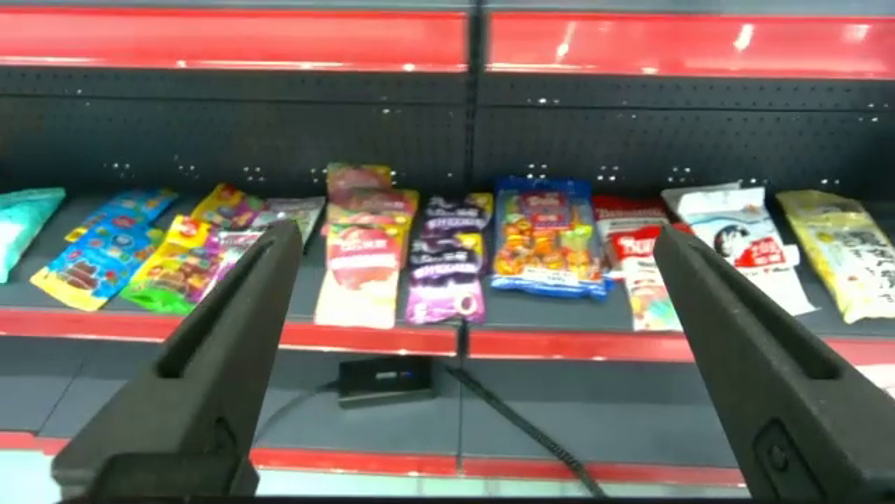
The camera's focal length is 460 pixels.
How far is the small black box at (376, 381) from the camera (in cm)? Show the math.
True size ≈ 18.9 cm
Edge pixels: (338, 385), (430, 376)
Size in the image = sqrt((430 - 338)^2 + (385 - 376)^2) = 92 px
Distance = focal length * true size / size in the image = 460 * 18.9 / 92 = 94.5 cm
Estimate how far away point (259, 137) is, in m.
0.75
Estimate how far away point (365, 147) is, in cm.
75.7
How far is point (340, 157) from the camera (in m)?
0.77
